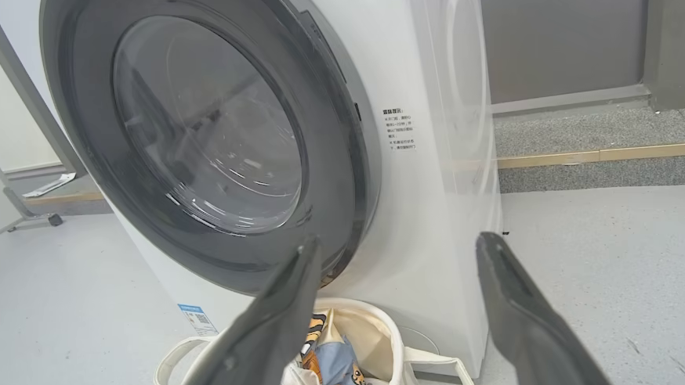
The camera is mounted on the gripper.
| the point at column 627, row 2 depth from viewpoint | 99.2 cm |
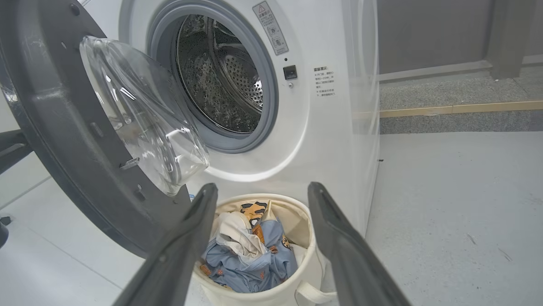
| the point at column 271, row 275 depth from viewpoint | 46.8 cm |
